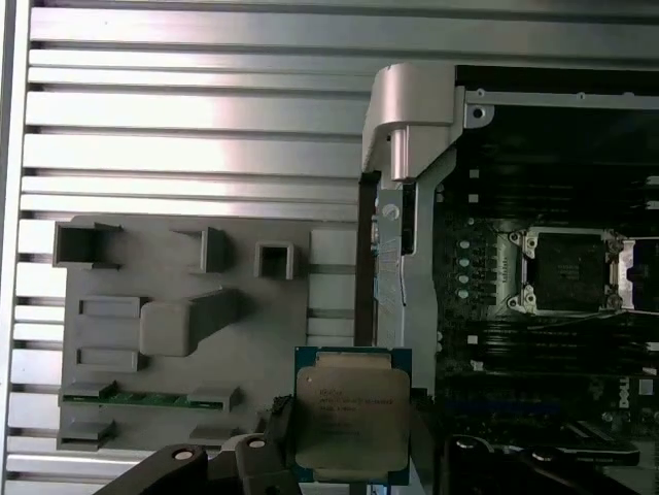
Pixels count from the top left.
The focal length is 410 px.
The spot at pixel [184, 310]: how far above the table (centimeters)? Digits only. 14.2
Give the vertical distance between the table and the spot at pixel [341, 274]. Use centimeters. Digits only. 0.0
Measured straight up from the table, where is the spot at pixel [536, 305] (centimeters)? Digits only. 1.7
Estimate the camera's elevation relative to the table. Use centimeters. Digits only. 36.6
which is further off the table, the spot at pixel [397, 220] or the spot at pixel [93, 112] spot at pixel [397, 220]
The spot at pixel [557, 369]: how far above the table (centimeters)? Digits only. 1.6
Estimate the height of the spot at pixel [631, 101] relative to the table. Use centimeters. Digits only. 16.6
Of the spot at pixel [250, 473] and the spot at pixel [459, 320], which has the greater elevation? spot at pixel [250, 473]
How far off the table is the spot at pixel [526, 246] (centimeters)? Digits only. 1.8
